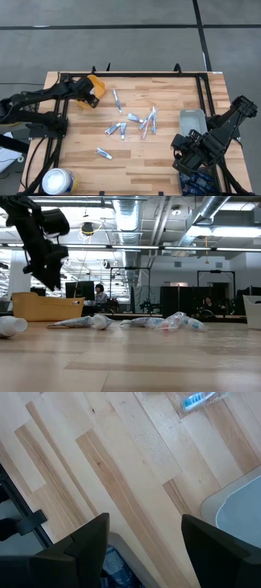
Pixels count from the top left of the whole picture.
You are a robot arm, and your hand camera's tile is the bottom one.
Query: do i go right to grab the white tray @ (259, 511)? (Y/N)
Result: Y
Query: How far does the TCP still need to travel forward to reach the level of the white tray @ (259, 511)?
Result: That'd be 7.1 inches.
